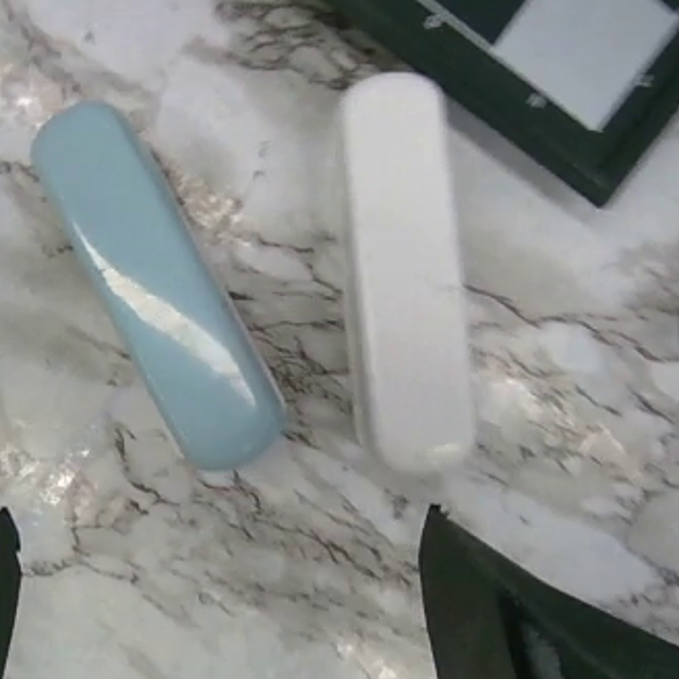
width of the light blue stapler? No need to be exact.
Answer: 27 millimeters.
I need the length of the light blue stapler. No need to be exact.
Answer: 103 millimeters.
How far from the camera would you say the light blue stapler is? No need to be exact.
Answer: 212 millimeters.
